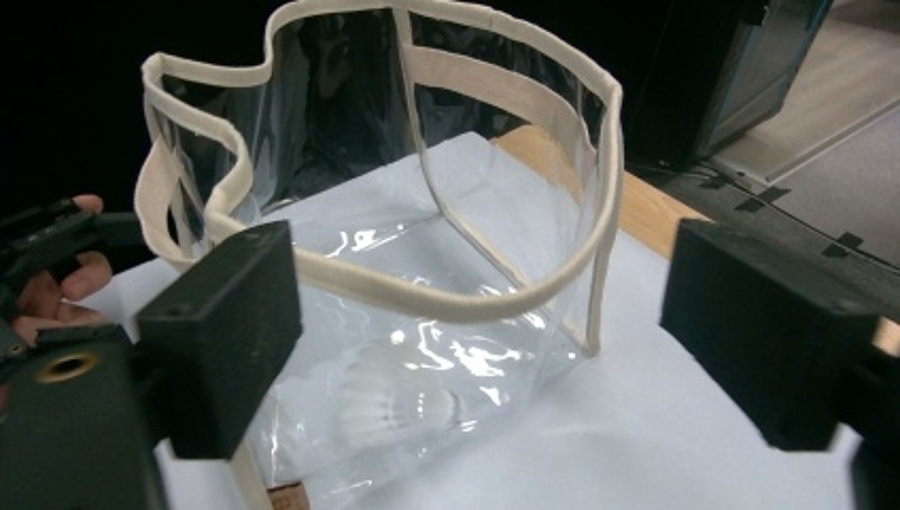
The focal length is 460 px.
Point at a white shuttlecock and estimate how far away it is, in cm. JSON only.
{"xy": [395, 404], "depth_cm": 31.9}
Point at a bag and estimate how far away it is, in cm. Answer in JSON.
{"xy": [417, 132], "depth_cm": 37.7}
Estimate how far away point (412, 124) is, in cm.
37.2
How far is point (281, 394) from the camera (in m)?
0.330
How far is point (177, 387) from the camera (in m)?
0.065
